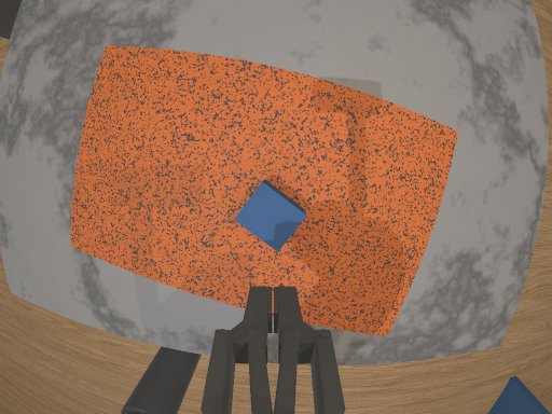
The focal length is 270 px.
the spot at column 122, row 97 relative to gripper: left: 16.7 centimetres / up: 10.6 centimetres / forward: 17.5 centimetres
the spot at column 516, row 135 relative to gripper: right: 31.2 centimetres / up: 8.3 centimetres / forward: 15.0 centimetres
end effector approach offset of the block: 9.8 centimetres
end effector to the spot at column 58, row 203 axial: 14.3 centimetres
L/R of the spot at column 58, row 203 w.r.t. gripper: left
